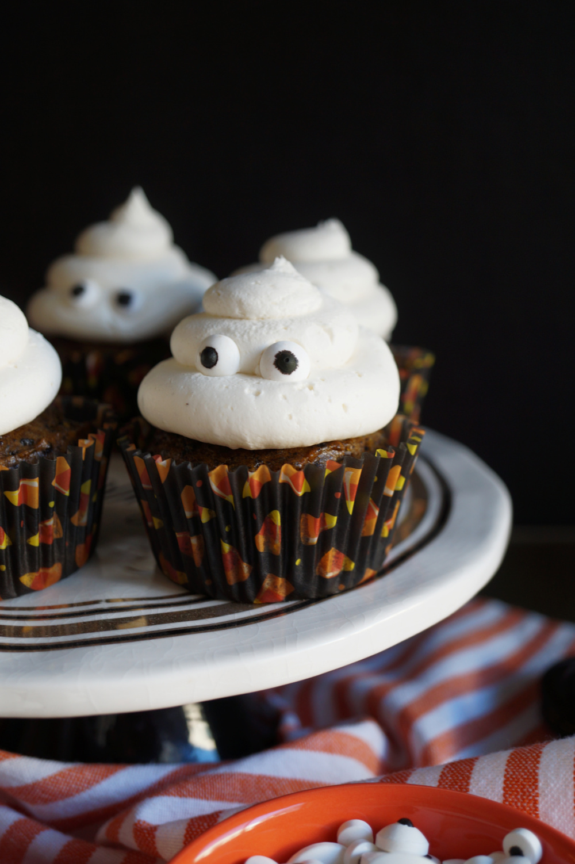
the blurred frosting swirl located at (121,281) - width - 0.05 meters
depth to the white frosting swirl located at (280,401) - 0.26 meters
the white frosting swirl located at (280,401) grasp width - 0.06 meters
